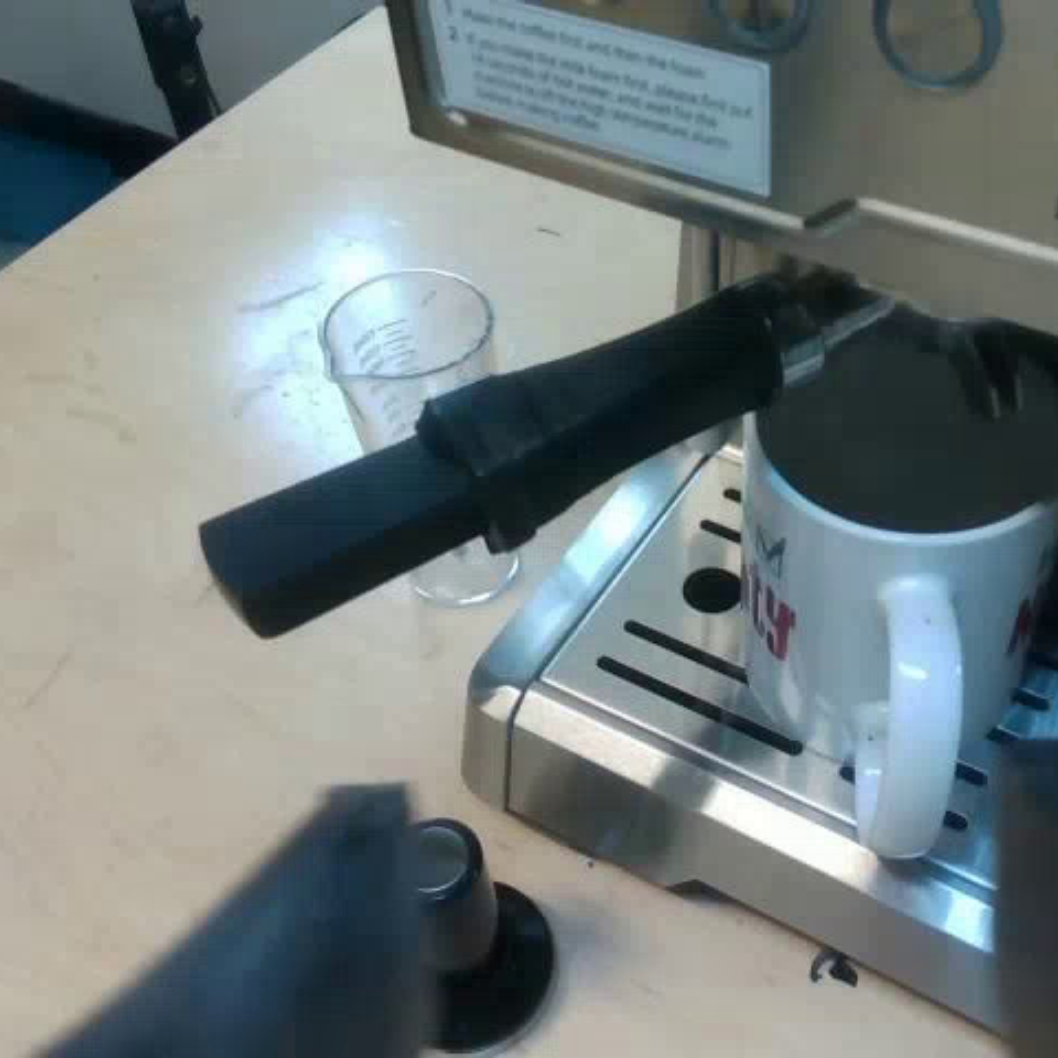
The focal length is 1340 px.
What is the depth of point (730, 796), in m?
0.364
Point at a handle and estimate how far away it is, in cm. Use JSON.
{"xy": [909, 739], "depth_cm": 29.0}
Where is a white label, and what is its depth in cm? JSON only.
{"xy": [644, 98], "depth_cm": 23.5}
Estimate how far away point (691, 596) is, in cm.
40.9
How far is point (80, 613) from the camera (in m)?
0.481
